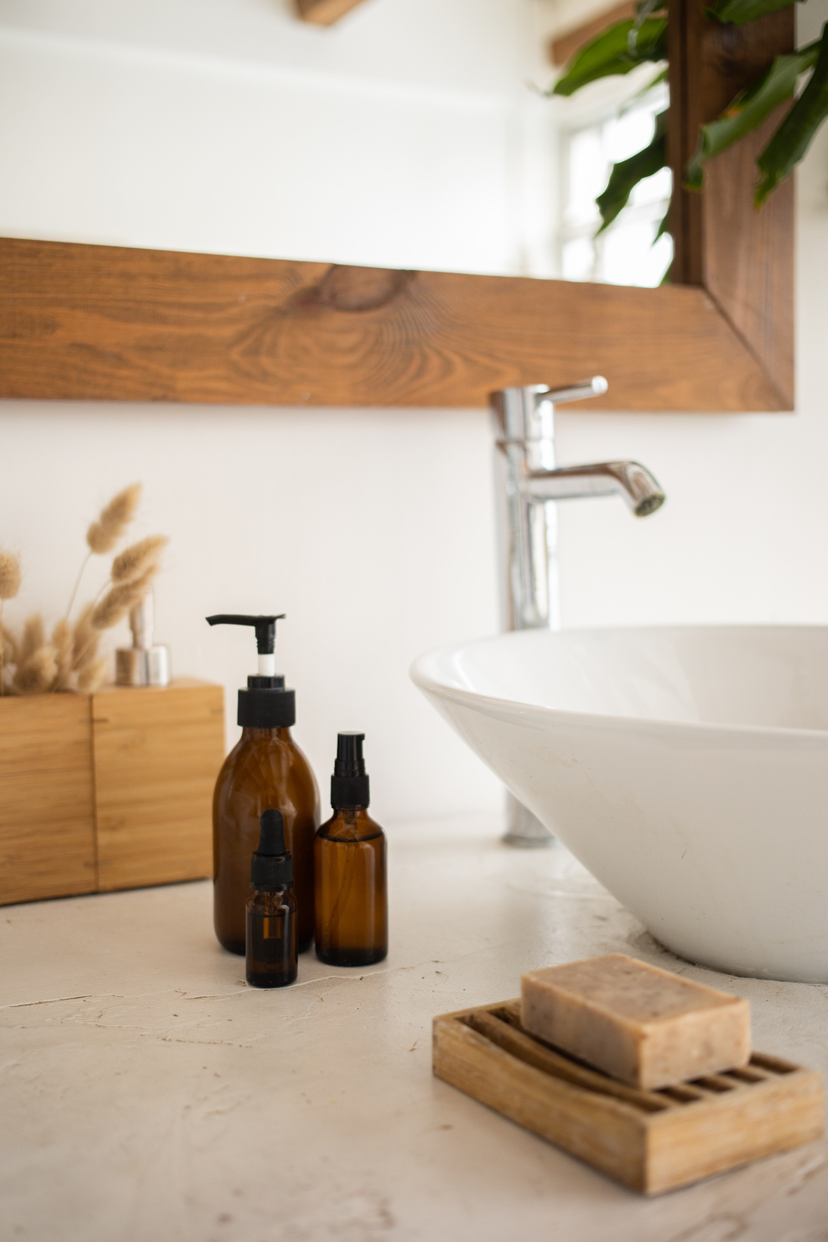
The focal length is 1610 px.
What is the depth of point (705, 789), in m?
0.77
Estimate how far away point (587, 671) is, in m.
1.11
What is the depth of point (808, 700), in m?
1.09
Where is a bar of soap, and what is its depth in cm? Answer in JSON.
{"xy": [637, 1019], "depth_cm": 70.4}
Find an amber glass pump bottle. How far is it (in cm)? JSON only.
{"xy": [262, 790], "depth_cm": 92.4}
